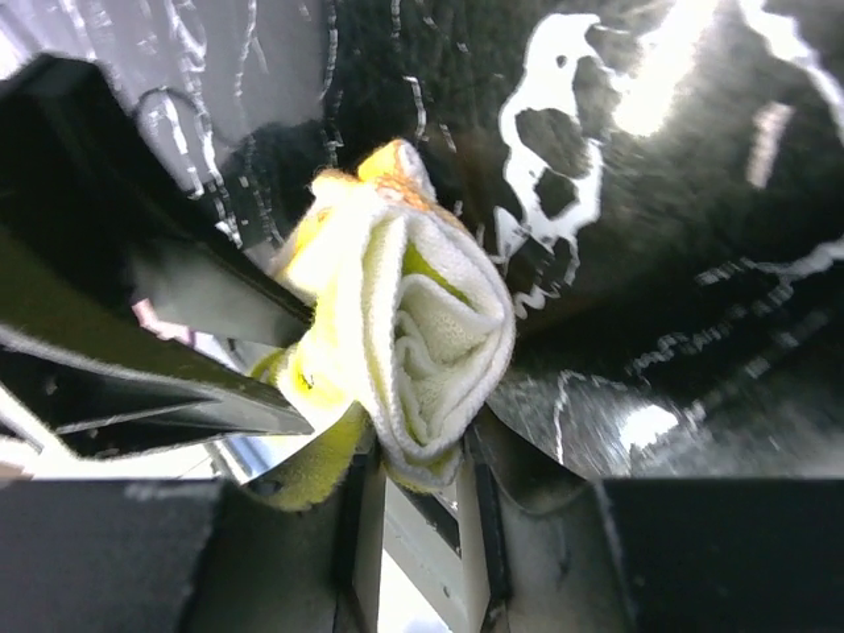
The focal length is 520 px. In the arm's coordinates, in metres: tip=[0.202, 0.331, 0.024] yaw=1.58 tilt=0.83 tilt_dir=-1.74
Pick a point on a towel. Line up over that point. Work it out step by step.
Towel: pixel (422, 343)
Where the gripper would land: (464, 358)
Gap right in the image ≈ 0.010 m (measured parallel to the ground, though from here the point appears left of the landing spot)
Gap up in the image ≈ 0.032 m
Image right, in the arm's axes = (cos(yaw), sin(yaw)) = (cos(1.58), sin(1.58)) = (-0.009, 1.000)
Image up, in the arm's axes = (-sin(yaw), cos(yaw)) = (-1.000, -0.009)
Move = gap right × image right + gap up × image up = 0.010 × (-0.009, 1.000) + 0.032 × (-1.000, -0.009) = (-0.032, 0.010) m
New position = tip + move = (0.202, 0.331) + (-0.032, 0.010) = (0.170, 0.341) m
Length of the move = √((-0.032)² + 0.010²) = 0.034 m
Lined up to begin with (within 0.02 m)? 0.034 ≥ 0.02, so no
